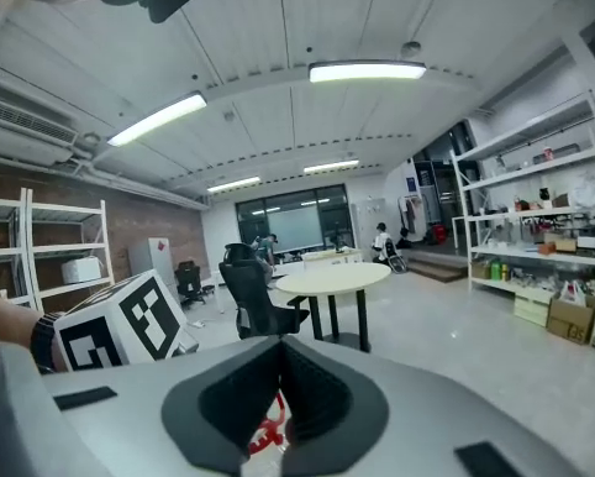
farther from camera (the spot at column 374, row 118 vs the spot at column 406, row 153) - The spot at column 406, row 153
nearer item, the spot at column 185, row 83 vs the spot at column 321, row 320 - The spot at column 185, row 83
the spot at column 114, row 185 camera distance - 214 cm
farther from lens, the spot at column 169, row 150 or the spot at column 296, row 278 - The spot at column 169, row 150
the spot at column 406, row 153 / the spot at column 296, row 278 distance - 430 cm
